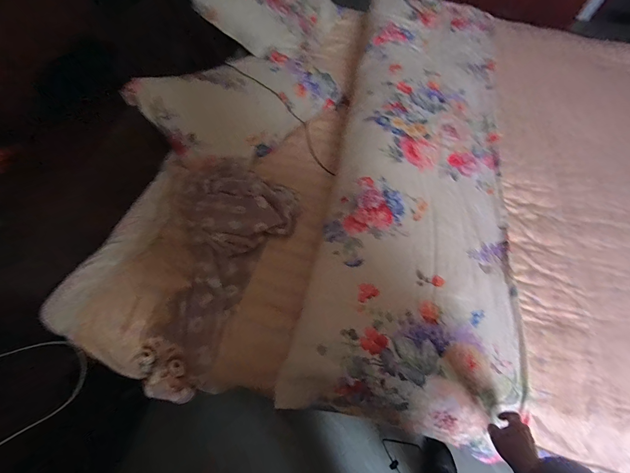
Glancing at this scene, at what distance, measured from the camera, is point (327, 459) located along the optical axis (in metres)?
1.09

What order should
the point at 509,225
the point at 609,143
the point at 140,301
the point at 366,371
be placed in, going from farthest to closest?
1. the point at 609,143
2. the point at 509,225
3. the point at 140,301
4. the point at 366,371

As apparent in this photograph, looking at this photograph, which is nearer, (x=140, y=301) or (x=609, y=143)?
(x=140, y=301)

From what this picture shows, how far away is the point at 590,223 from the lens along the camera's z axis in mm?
910

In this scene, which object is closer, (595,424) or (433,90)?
(595,424)

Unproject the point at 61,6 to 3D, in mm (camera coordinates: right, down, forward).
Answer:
(-596, -539, 696)

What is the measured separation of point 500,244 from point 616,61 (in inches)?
50.26

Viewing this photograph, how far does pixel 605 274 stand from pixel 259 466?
126.6cm

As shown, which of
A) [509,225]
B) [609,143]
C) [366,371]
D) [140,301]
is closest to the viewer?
[366,371]

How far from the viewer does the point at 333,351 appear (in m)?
0.66

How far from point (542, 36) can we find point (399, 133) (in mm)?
1220

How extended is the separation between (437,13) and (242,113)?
1.14 metres

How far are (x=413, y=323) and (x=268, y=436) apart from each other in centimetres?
80.9

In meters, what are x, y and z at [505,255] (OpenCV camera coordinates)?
(0.546, 0.055, 0.847)

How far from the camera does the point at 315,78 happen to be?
1.15m

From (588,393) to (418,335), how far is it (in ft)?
1.38

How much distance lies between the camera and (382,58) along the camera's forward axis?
3.774 feet

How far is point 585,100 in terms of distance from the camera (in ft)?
3.96

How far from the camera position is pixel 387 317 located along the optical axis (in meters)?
0.71

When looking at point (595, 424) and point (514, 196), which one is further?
point (514, 196)

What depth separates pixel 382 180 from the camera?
85.4 centimetres

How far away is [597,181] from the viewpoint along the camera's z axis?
0.99 m

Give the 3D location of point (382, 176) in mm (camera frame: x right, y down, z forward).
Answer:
(197, -174, 859)
